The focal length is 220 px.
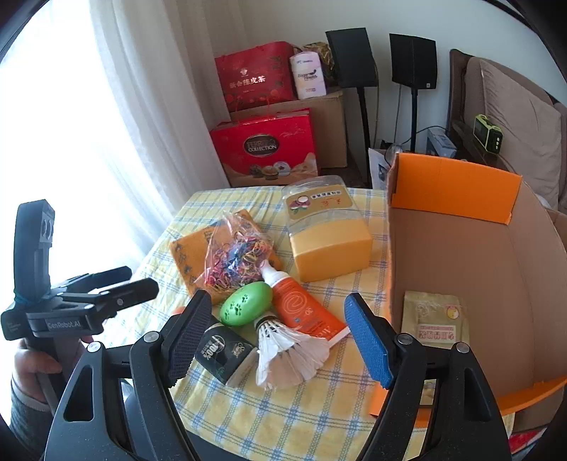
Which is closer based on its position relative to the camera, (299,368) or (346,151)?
(299,368)

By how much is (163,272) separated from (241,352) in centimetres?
21.7

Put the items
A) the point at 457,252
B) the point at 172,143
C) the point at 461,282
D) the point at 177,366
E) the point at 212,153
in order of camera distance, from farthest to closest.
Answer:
1. the point at 212,153
2. the point at 172,143
3. the point at 457,252
4. the point at 461,282
5. the point at 177,366

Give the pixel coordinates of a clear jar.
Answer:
[327, 233]

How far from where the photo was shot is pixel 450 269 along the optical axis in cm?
21.0

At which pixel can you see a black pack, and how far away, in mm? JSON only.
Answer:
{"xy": [222, 349], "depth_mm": 190}

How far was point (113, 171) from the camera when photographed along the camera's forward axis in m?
0.375

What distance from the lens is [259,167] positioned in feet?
2.287

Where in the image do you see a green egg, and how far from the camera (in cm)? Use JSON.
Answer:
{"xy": [245, 307], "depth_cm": 20.4}

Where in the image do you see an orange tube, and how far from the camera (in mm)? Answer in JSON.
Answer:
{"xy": [301, 308], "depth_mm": 211}

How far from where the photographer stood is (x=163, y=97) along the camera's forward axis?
39.5 cm

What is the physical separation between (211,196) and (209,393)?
14.73 inches

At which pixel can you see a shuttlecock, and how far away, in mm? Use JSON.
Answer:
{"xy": [287, 354], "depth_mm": 158}

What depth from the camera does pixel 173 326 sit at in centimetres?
7.8

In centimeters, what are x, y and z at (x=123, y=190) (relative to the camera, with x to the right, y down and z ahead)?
(-36.6, -10.7, 41.7)

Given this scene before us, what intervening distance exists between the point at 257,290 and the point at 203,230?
0.140 m

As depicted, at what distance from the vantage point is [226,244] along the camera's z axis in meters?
0.268

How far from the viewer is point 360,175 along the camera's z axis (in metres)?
0.683

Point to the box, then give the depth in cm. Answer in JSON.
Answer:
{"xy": [460, 248], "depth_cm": 22.3}

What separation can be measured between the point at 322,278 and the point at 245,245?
3.96 inches

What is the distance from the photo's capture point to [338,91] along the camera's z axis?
0.599m

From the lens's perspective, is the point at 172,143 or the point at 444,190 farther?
the point at 172,143

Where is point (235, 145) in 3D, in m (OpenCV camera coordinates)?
(-0.137, -0.288, 0.650)
